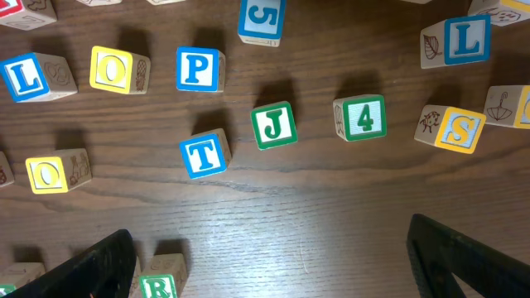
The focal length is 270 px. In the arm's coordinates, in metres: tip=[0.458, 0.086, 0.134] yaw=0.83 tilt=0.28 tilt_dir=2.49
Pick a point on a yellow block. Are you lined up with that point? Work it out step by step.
Yellow block: pixel (462, 122)
Spot straight below the gripper: (267, 164)
Error right in the picture ≈ 0.140 m
Error up in the picture ≈ 0.038 m
Picture right, in the arm's axes = (cos(yaw), sin(yaw)) = (cos(0.83), sin(0.83)) = (0.675, 0.738)
Picture up, in the arm's axes = (-sin(yaw), cos(yaw)) = (-0.738, 0.675)
Move = error right × picture right + error up × picture up = 0.140 × (0.675, 0.738) + 0.038 × (-0.738, 0.675) = (0.066, 0.129) m
New position = tip + move = (0.458, 0.086) + (0.066, 0.129) = (0.524, 0.215) m
Distance to move = √(0.066² + 0.129²) = 0.145 m
Lined up (within 0.02 m)? 0.145 ≥ 0.02, so no
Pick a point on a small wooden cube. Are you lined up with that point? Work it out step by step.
Small wooden cube: pixel (60, 172)
Spot straight below the gripper: (267, 164)
Error right in the picture ≈ -0.164 m
Error up in the picture ≈ -0.002 m
Picture right, in the arm's axes = (cos(yaw), sin(yaw)) = (cos(0.83), sin(0.83)) = (0.675, 0.738)
Picture up, in the arm's axes = (-sin(yaw), cos(yaw)) = (-0.738, 0.675)
Move = error right × picture right + error up × picture up = -0.164 × (0.675, 0.738) + (-0.002) × (-0.738, 0.675) = (-0.109, -0.122) m
New position = tip + move = (0.458, 0.086) + (-0.109, -0.122) = (0.349, -0.036) m
Distance to move = √((-0.109)² + (-0.122)²) = 0.164 m
Lined up (within 0.02 m)? 0.164 ≥ 0.02, so no
